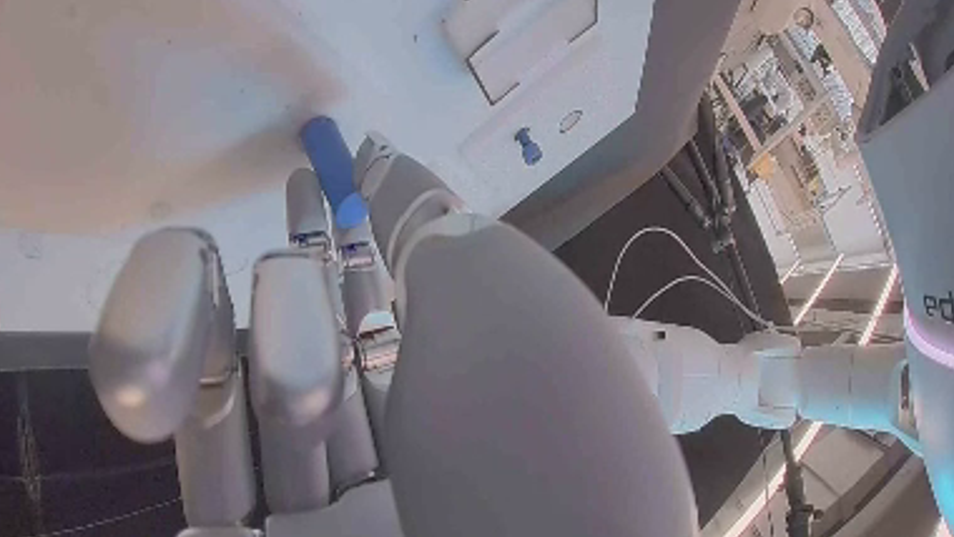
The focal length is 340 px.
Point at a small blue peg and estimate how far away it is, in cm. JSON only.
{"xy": [332, 166], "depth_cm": 13.0}
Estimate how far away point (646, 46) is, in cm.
21.7
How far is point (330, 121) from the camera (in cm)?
13.5
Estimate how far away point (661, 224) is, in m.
0.674
